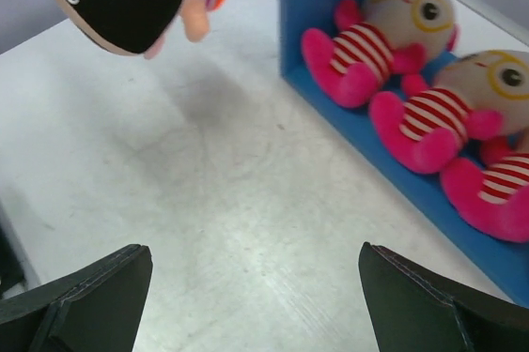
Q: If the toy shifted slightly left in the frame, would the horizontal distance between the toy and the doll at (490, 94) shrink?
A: no
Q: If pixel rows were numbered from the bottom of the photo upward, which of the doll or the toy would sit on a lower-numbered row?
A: the doll
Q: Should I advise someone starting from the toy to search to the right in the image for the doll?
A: yes
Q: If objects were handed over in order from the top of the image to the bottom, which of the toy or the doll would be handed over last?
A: the doll
